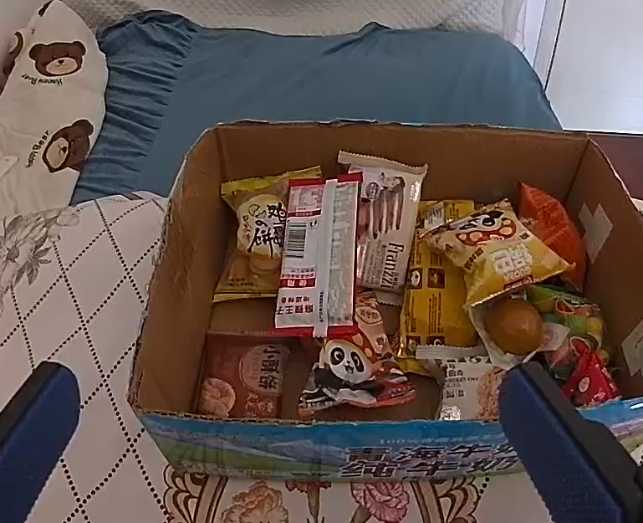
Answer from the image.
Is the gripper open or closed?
It is open.
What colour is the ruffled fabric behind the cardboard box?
The ruffled fabric is blue.
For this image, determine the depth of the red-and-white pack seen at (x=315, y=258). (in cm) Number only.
35.5
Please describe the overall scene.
An open cardboard box holding an assortment of packaged snacks rests on a patterned cloth with floral designs. Behind it are a ruffled piece of fabric and, to the left, a pale fabric item printed with bears. Two dark gripper fingers are visible at the lower left and lower right of the view.
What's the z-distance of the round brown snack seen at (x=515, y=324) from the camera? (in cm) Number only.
32.2
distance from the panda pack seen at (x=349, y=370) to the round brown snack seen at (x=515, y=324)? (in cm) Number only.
11.3
